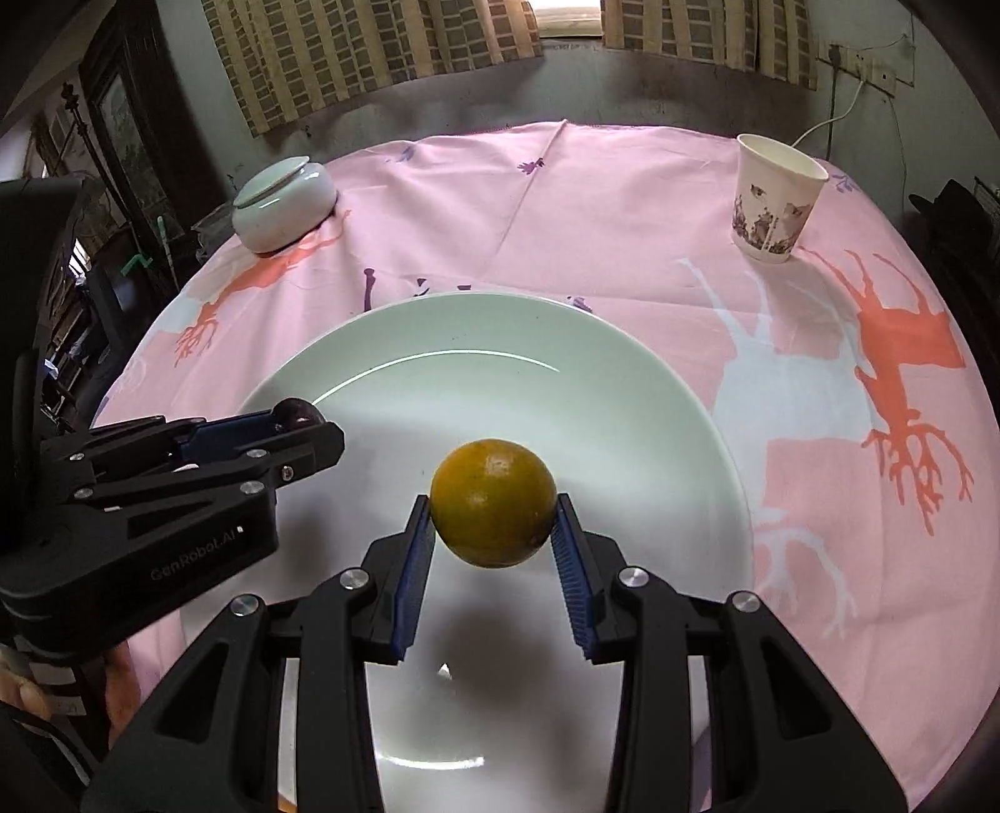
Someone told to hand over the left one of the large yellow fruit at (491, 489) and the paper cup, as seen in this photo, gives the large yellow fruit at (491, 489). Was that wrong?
no

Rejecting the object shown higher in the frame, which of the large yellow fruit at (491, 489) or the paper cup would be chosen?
the large yellow fruit

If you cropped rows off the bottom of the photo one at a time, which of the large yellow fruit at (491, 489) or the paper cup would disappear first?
the large yellow fruit

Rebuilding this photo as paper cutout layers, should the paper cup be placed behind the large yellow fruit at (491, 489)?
yes

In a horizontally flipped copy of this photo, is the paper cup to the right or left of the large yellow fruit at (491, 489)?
left

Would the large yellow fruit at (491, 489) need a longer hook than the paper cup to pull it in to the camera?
no

